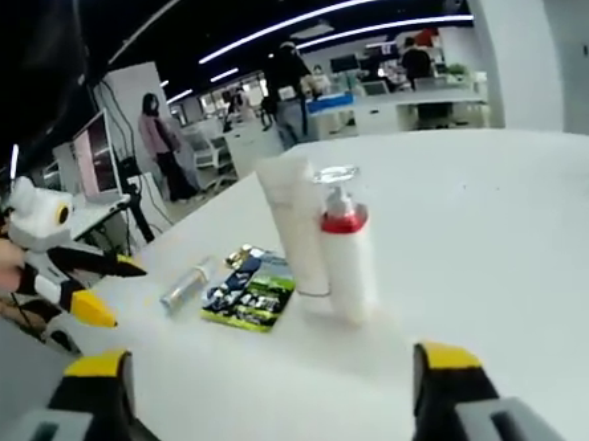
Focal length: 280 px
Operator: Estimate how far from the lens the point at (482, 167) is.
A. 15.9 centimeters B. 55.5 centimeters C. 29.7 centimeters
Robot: B. 55.5 centimeters
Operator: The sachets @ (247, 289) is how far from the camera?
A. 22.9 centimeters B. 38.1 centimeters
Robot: B. 38.1 centimeters
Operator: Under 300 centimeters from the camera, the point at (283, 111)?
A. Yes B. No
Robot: A. Yes
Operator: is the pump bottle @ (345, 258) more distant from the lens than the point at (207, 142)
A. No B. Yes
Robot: A. No
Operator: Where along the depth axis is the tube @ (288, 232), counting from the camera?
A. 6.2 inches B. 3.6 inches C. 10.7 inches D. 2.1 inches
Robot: C. 10.7 inches
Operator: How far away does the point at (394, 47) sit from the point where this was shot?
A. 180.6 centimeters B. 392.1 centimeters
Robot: B. 392.1 centimeters
